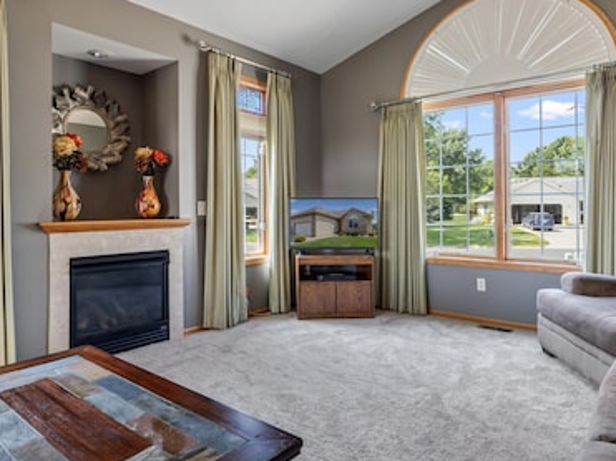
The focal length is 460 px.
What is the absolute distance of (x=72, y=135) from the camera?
10.7 feet

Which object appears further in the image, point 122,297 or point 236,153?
point 236,153

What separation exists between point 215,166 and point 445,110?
2423 millimetres

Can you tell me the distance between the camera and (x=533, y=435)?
2.27 m

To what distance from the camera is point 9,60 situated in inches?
106

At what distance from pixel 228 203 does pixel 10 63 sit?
195cm

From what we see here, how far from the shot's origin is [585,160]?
3873 millimetres

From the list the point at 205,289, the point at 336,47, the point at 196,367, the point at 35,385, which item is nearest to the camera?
the point at 35,385

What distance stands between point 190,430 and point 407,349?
2540mm

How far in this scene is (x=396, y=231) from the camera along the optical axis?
477cm

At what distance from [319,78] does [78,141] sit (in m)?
3.01

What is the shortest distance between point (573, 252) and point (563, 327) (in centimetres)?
123

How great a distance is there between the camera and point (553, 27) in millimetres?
3993

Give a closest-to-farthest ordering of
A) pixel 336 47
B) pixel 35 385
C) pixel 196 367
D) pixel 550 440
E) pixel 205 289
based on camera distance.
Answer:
pixel 35 385
pixel 550 440
pixel 196 367
pixel 205 289
pixel 336 47

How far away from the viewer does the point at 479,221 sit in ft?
14.9

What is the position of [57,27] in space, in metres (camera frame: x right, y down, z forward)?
(-1.73, -1.40, 2.96)

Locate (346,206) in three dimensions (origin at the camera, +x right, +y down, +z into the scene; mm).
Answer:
(365, -252, 4608)

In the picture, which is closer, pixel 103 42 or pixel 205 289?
pixel 103 42

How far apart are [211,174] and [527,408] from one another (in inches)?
113

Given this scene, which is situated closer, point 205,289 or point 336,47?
point 205,289

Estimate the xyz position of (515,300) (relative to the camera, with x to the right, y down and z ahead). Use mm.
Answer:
(1848, 623, 4268)

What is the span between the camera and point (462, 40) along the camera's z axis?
4.42 metres

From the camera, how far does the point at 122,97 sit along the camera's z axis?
13.0 feet
